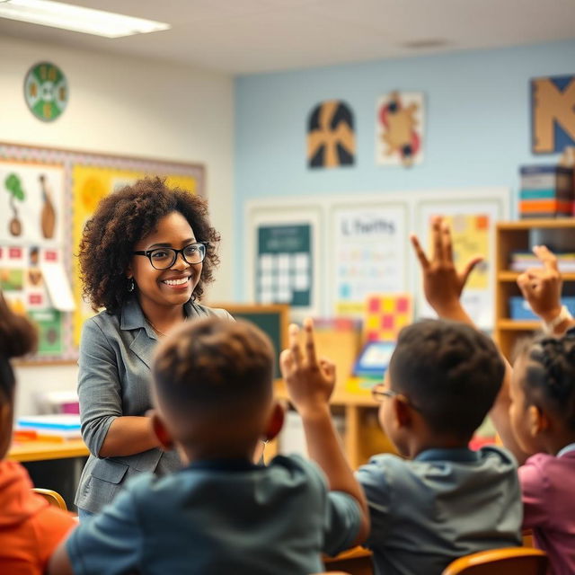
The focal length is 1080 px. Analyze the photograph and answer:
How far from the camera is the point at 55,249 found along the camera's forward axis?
5734mm

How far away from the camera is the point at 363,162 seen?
6336 mm

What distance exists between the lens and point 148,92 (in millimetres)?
6242

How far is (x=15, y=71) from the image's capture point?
554 centimetres

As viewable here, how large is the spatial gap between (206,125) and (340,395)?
193 cm

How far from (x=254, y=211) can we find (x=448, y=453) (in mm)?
5039

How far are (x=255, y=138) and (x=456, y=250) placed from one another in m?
1.50

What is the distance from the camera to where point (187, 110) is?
645 centimetres

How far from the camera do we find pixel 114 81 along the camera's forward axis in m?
6.05

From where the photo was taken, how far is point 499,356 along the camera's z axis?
1841 millimetres

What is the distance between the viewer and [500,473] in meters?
1.79

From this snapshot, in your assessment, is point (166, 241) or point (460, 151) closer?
point (166, 241)

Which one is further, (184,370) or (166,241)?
(166,241)

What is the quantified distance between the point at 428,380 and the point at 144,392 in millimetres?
823

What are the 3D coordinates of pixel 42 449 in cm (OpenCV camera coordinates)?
(-88, 58, 389)

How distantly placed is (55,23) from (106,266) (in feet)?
9.74

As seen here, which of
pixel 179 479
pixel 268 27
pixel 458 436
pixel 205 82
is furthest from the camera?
pixel 205 82

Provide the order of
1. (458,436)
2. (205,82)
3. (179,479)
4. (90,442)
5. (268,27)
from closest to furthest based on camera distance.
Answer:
(179,479) → (458,436) → (90,442) → (268,27) → (205,82)

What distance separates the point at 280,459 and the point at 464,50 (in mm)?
4773

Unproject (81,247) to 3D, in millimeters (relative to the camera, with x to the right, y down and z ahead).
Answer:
(-505, -98, 2645)

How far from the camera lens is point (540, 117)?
5758 mm

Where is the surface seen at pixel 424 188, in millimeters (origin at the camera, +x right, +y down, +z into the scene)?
(782, -566, 6164)
